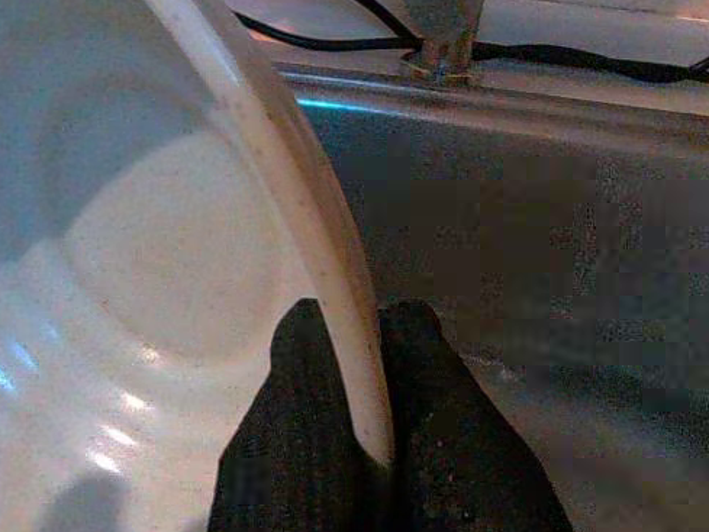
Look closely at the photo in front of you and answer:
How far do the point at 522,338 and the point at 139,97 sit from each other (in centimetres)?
27.3

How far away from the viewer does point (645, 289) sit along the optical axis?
30.0 centimetres

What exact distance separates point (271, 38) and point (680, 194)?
227 millimetres

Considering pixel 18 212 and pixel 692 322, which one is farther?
pixel 692 322

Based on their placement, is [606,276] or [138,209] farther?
[606,276]

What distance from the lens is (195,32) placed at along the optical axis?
53 millimetres

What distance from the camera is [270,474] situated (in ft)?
0.194

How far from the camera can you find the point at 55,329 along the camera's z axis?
0.151m

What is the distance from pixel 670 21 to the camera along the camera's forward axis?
1.109 feet

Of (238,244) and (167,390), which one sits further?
(167,390)

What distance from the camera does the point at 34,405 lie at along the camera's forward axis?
5.95 inches

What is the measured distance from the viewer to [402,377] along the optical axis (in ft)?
0.232

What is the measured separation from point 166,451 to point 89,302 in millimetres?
44

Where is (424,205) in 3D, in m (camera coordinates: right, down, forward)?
(0.035, -0.031, 0.300)

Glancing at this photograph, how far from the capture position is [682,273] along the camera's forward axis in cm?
29.0

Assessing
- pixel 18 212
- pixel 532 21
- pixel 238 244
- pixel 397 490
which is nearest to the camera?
pixel 397 490

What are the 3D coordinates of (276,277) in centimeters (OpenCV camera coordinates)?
(-1.5, 0.2, 11.2)

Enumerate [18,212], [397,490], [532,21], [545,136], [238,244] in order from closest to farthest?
[397,490]
[238,244]
[18,212]
[545,136]
[532,21]

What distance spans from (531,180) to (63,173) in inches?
8.67

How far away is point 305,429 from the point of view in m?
0.062

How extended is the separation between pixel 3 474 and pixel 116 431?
3.2 cm

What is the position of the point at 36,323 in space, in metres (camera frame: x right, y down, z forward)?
(-0.086, 0.016, 0.151)
